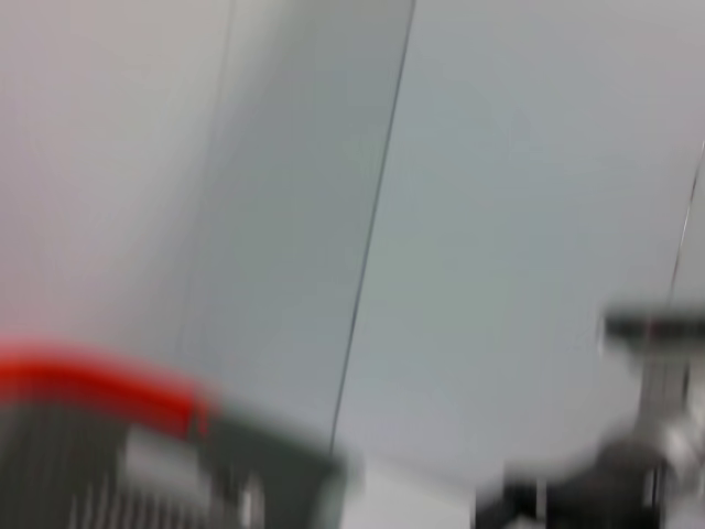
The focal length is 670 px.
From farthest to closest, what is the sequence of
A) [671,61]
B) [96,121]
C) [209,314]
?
[671,61], [209,314], [96,121]

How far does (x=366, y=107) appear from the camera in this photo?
86.0 centimetres

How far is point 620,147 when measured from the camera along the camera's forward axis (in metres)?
0.838

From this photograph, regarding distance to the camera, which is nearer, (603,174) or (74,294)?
(74,294)

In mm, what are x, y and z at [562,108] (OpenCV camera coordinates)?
(276, -205, 860)

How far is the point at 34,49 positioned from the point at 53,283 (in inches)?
6.16

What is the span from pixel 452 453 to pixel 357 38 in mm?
551

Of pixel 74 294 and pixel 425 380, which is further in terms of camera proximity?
pixel 425 380

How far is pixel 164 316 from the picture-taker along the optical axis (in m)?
0.585

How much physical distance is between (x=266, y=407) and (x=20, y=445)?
349 mm

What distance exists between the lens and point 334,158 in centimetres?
80.9

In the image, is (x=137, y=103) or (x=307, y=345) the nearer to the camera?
(x=137, y=103)

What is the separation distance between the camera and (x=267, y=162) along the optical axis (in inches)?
26.86

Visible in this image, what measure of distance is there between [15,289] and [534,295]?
63.1 cm

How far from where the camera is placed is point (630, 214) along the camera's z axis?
0.835 m

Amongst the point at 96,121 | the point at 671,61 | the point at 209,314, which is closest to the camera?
the point at 96,121

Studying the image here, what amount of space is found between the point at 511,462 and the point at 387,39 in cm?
57.5

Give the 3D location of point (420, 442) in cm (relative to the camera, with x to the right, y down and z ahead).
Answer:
(10.3, 23.8, 92.5)

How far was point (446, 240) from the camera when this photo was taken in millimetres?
912

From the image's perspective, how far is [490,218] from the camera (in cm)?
89.2

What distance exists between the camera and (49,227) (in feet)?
1.510

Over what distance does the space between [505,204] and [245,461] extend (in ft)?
1.920

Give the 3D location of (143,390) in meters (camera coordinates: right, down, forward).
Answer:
(-0.136, 0.082, 0.454)
